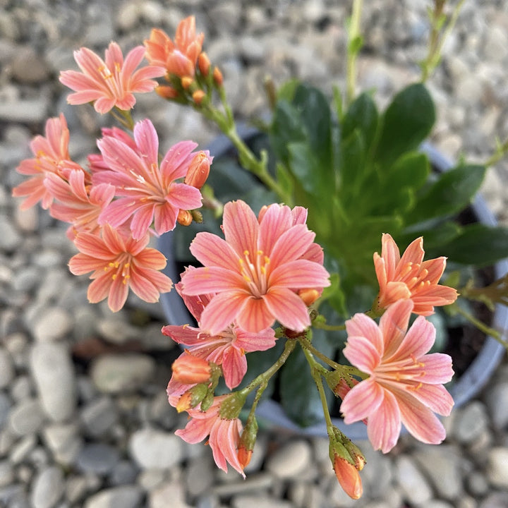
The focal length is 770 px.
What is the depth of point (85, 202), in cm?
19.8
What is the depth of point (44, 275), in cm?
34.1
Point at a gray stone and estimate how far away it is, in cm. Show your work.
Location: (54, 379)
Endpoints: (46, 342), (63, 420)
Size in pixels = √((63 - 46)² + (420 - 342)²) = 80 px
Real size ≈ 3.2 cm
Distance from the camera = focal length × real size / size in pixels = 770 × 3.2 / 80 = 30.8 cm
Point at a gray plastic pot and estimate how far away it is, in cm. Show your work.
Location: (355, 430)
Endpoints: (166, 271), (502, 348)
Size in pixels = √((502 - 166)² + (348 - 271)²) = 345 px
Real size ≈ 12.2 cm
Distance from the camera = focal length × real size / size in pixels = 770 × 12.2 / 345 = 27.2 cm
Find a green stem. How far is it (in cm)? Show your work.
Location: (482, 326)
Endpoints: (454, 305), (507, 345)
Size in pixels = √((507 - 454)² + (345 - 305)²) = 66 px
Real size ≈ 2.0 cm
Distance from the camera = focal length × real size / size in pixels = 770 × 2.0 / 66 = 23.3 cm
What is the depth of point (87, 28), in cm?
40.0
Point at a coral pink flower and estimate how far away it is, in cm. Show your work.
Location: (397, 377)
Endpoints: (389, 307), (415, 437)
Size in pixels = √((415 - 389)² + (437 - 307)²) = 133 px
Real size ≈ 3.0 cm
Distance from the camera = focal length × real size / size in pixels = 770 × 3.0 / 133 = 17.4 cm
